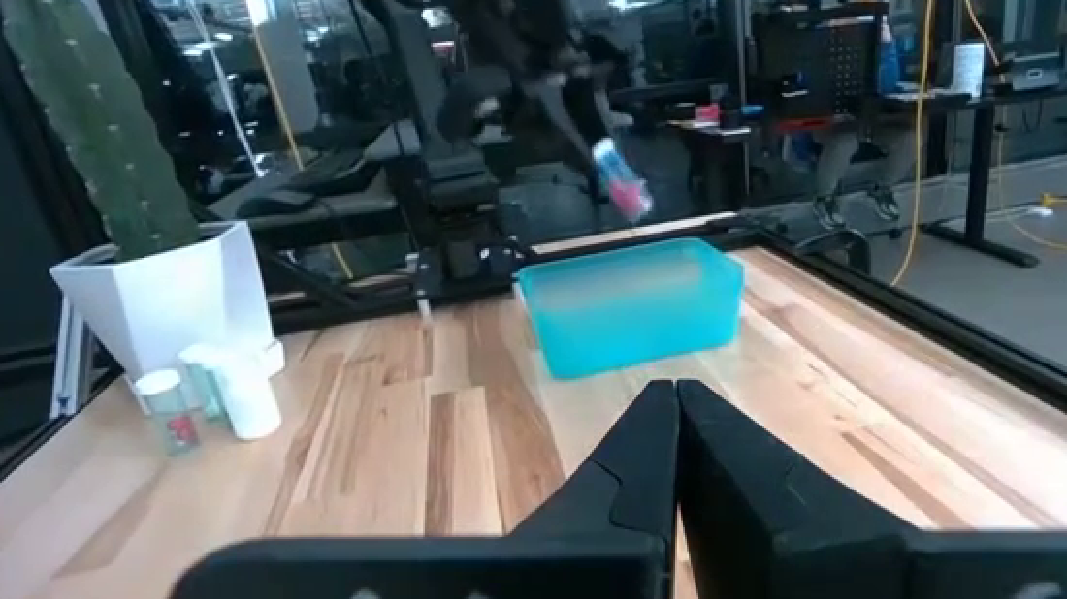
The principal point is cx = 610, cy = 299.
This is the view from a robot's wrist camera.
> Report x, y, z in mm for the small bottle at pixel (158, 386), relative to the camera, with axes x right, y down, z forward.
(-332, 64, 443)
